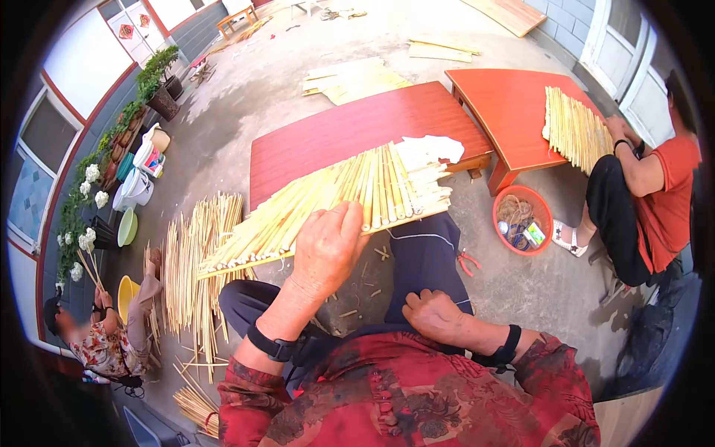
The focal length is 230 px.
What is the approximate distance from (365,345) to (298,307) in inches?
6.62

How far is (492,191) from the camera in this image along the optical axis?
2.620ft

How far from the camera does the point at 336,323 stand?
2.539 ft

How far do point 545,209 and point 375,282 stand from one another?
72.4 centimetres

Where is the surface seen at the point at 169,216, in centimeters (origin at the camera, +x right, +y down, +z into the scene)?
(-134.4, -3.4, 122.2)

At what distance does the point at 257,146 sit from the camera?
90.9 cm

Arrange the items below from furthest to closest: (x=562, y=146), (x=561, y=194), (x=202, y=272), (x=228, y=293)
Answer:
(x=561, y=194) > (x=562, y=146) > (x=228, y=293) > (x=202, y=272)

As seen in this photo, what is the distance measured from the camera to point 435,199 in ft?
0.946

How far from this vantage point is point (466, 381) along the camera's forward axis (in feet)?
0.642

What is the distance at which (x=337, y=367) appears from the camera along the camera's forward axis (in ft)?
1.088

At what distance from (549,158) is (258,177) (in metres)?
1.093

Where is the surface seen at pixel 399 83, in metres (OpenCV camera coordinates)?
(0.229, -0.772, 1.098)

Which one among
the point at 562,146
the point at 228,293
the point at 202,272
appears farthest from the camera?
the point at 562,146

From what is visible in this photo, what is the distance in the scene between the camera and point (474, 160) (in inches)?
27.86

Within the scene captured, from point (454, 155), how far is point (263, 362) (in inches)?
29.22

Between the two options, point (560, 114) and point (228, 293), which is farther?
point (560, 114)

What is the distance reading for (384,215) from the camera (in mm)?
282

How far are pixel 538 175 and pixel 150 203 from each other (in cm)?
270.1

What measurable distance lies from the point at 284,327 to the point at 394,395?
0.155 m

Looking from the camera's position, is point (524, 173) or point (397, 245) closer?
point (397, 245)

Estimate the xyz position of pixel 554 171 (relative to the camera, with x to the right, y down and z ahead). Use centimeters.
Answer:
(89.8, -22.8, 74.3)

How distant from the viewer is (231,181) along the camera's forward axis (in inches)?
46.02
